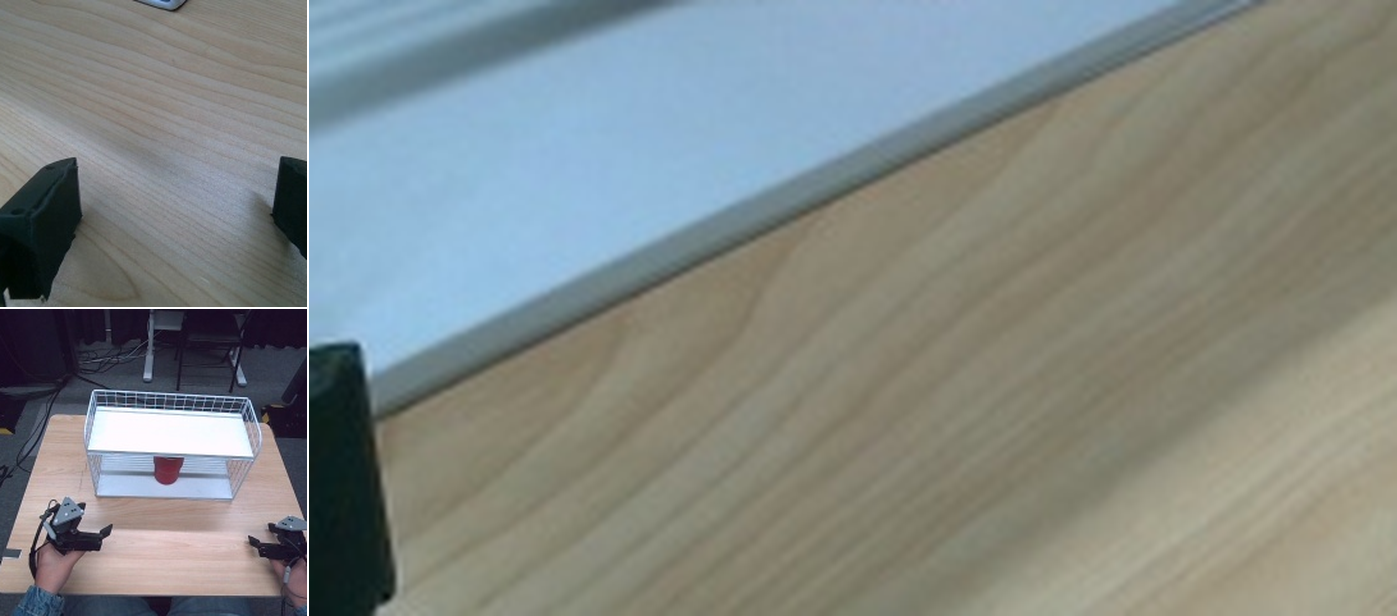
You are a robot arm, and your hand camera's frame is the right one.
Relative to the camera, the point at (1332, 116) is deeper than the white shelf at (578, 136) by 6.7cm.
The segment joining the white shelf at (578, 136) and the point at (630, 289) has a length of 4.2cm.
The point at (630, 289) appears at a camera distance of 24.1cm.
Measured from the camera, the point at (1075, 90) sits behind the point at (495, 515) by 11.3cm.
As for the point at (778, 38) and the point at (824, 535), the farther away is the point at (778, 38).
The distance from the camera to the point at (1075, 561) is 20.9cm.
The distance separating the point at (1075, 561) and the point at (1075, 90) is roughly 15.3cm.
